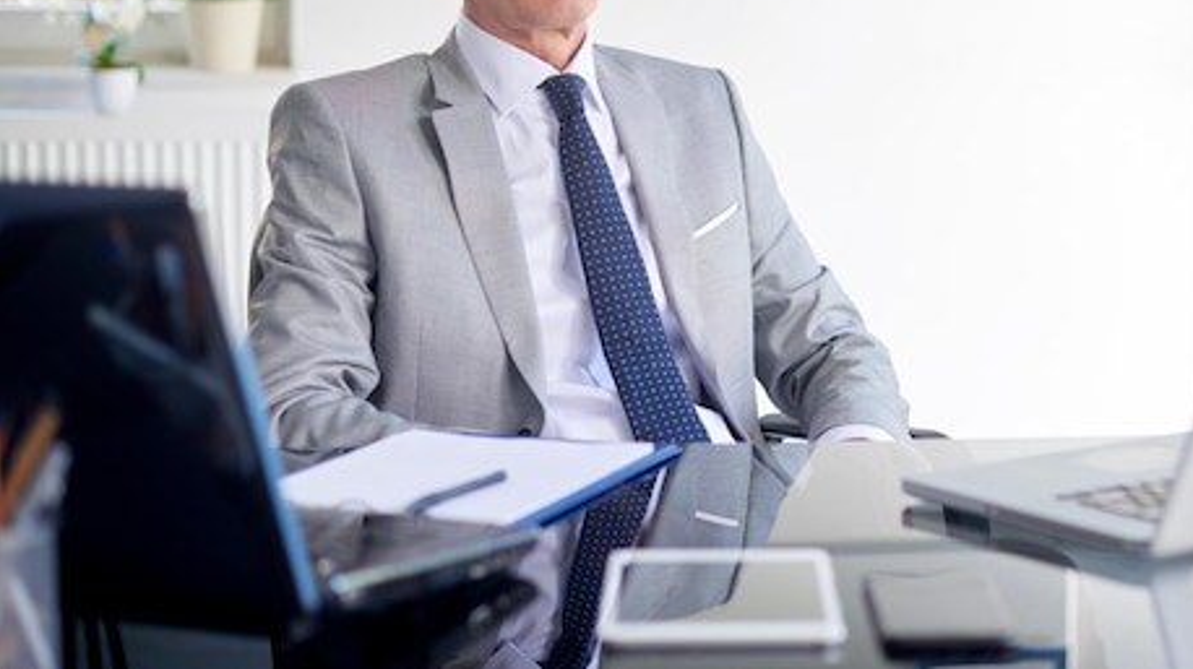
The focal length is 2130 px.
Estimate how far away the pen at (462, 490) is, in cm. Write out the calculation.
Opposite edges: (406, 512), (505, 471)
Real span across the line of sight ≈ 8.1 cm
Span in pixels = √((505 − 406)² + (512 − 471)²) = 107 px
Depth = focal length × real span / span in pixels = 2130 × 8.1 / 107 = 161.2 cm
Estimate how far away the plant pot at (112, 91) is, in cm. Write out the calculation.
Opposite edges: (89, 86), (141, 86)
Real span across the line of sight ≈ 9.5 cm
Span in pixels = 141 − 89 = 52 px
Depth = focal length × real span / span in pixels = 2130 × 9.5 / 52 = 389.1 cm
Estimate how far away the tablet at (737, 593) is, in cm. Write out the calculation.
Opposite edges: (600, 602), (841, 599)
Real span across the line of sight ≈ 15.4 cm
Span in pixels = √((841 − 600)² + (602 − 599)²) = 241 px
Depth = focal length × real span / span in pixels = 2130 × 15.4 / 241 = 136.1 cm
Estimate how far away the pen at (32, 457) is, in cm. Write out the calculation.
Opposite edges: (58, 410), (0, 526)
Real span across the line of sight ≈ 7.0 cm
Span in pixels = √((58 − 0)² + (526 − 410)²) = 130 px
Depth = focal length × real span / span in pixels = 2130 × 7.0 / 130 = 114.7 cm
